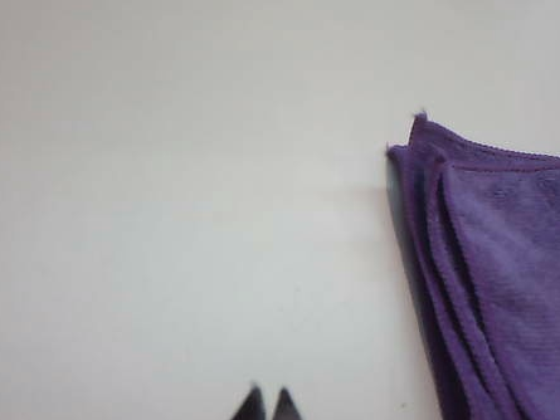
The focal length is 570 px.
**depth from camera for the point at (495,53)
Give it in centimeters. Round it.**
34

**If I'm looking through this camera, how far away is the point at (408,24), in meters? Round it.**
0.34

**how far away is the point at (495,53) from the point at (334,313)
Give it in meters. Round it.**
0.22

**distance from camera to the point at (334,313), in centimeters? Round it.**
20

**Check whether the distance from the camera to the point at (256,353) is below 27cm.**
Yes.

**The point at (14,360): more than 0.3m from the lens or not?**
No.

